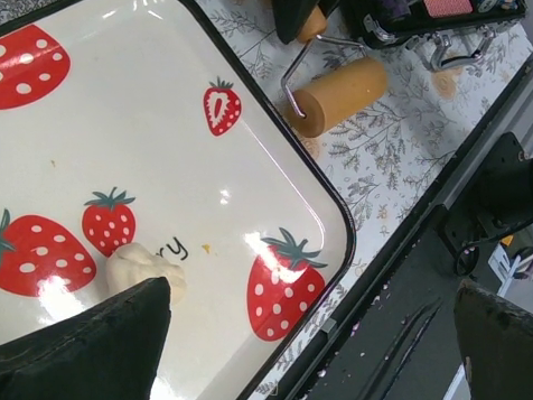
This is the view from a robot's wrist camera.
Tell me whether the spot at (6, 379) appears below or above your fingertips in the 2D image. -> Below.
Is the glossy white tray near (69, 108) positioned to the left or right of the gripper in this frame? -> left
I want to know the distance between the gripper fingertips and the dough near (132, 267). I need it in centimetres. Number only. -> 16.1
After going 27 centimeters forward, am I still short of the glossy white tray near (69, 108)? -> No.
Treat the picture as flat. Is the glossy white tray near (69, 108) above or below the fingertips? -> Above.
